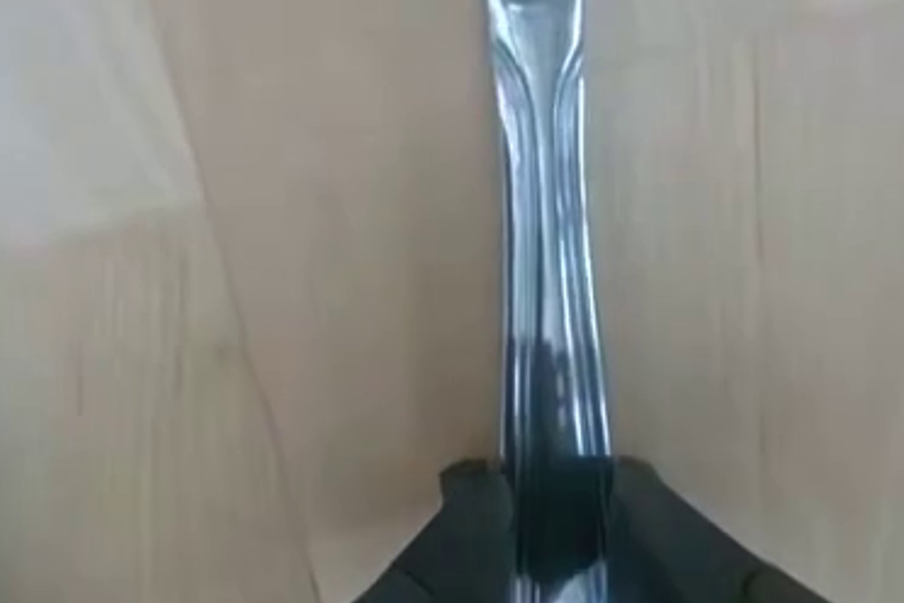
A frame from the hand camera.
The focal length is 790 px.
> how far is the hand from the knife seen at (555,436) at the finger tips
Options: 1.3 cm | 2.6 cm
2.6 cm
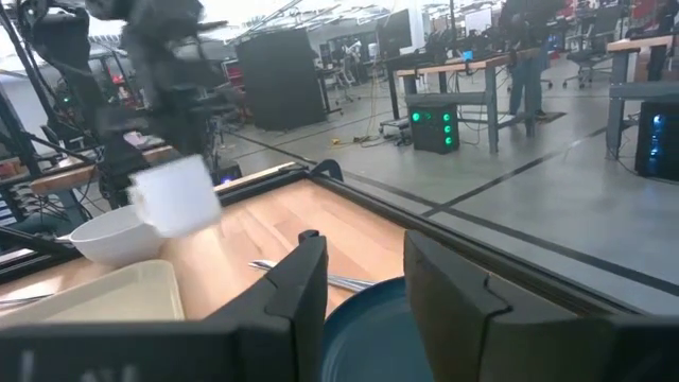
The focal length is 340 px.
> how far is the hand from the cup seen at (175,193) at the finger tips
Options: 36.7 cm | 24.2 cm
36.7 cm
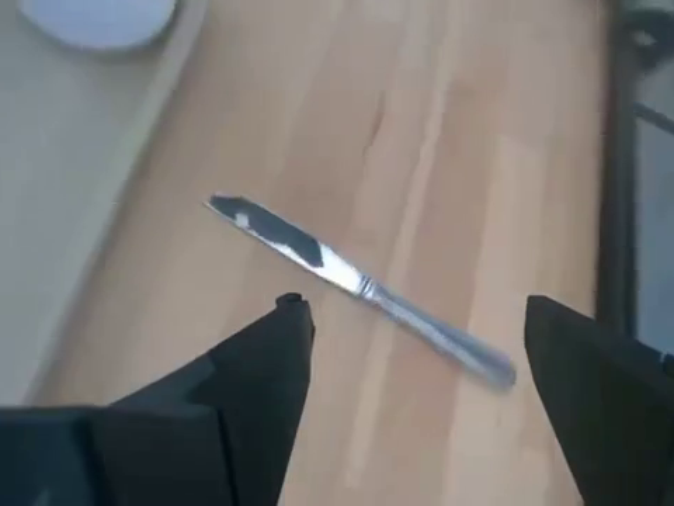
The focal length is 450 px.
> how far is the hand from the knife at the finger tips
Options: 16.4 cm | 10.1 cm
16.4 cm
